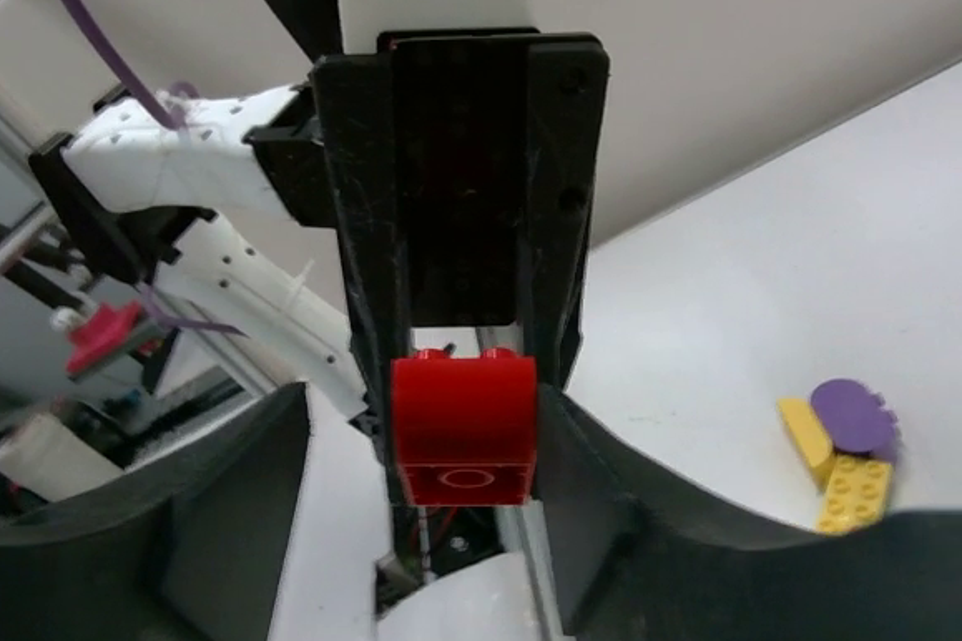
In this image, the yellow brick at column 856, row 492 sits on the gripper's right.
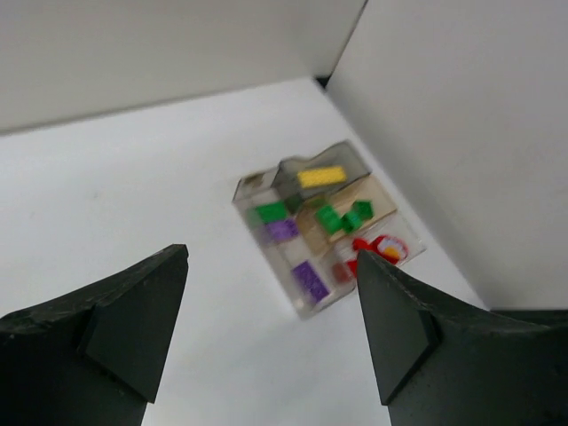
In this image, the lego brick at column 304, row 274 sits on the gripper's right.
